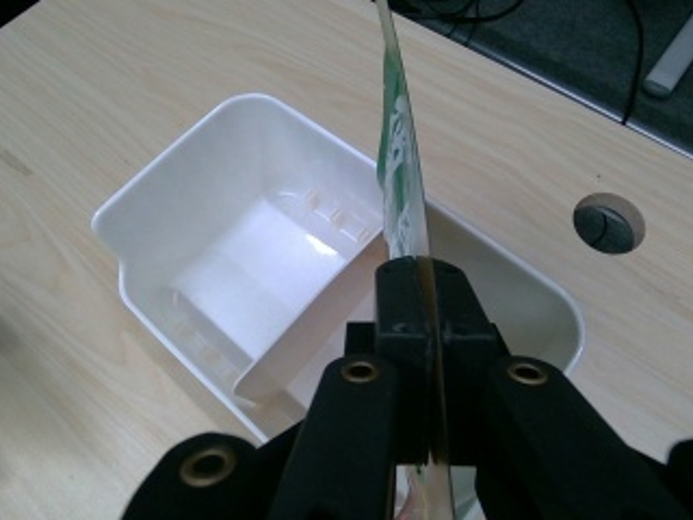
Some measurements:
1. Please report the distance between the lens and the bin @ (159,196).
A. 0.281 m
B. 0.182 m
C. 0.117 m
A. 0.281 m
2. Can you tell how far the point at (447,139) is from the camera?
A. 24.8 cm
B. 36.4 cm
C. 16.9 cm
B. 36.4 cm
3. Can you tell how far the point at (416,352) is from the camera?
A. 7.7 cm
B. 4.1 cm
A. 7.7 cm
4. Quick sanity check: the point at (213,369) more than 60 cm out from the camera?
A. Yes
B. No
B. No
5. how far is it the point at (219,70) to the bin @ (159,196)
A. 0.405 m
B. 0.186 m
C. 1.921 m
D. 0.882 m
B. 0.186 m
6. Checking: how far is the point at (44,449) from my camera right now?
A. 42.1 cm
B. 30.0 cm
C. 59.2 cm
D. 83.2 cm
B. 30.0 cm
